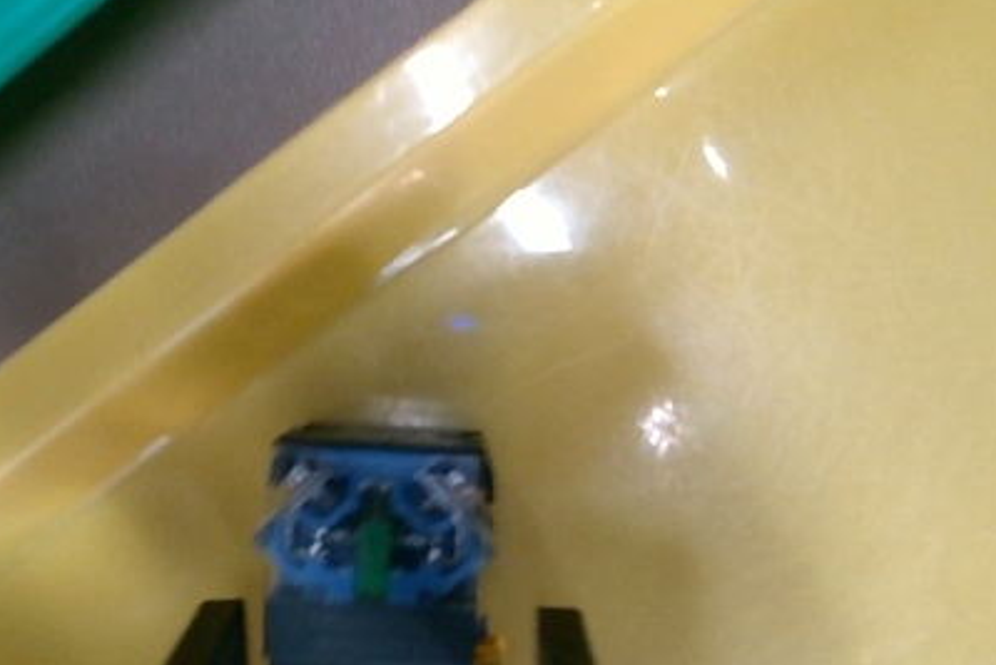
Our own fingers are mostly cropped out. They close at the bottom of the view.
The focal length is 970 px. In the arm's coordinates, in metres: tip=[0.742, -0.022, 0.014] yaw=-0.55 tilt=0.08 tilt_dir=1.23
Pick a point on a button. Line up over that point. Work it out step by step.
Button: pixel (374, 559)
Where the gripper would land: (395, 660)
Error right in the image ≈ -0.002 m
Error up in the image ≈ 0.024 m
Image right, in the arm's axes = (cos(yaw), sin(yaw)) = (cos(-0.55), sin(-0.55)) = (0.853, -0.523)
Image up, in the arm's axes = (-sin(yaw), cos(yaw)) = (0.523, 0.853)
Move = error right × image right + error up × image up = -0.002 × (0.853, -0.523) + 0.024 × (0.523, 0.853) = (0.011, 0.022) m
Goal = tip + move = (0.742, -0.022) + (0.011, 0.022) = (0.753, 0.000) m
Length of the move = √(0.011² + 0.022²) = 0.025 m
Already lined up (within 0.02 m)? 0.025 ≥ 0.02, so no
